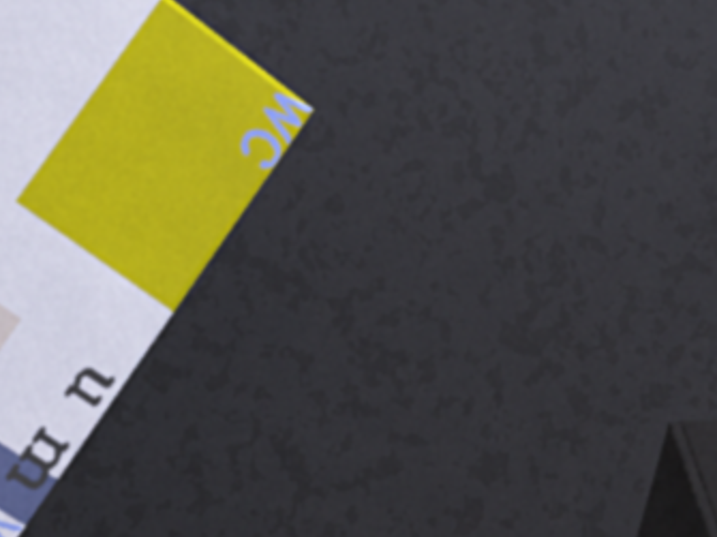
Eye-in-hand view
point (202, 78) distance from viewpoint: 14 cm
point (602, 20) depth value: 21 cm
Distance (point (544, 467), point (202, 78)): 10 cm
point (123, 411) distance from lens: 18 cm
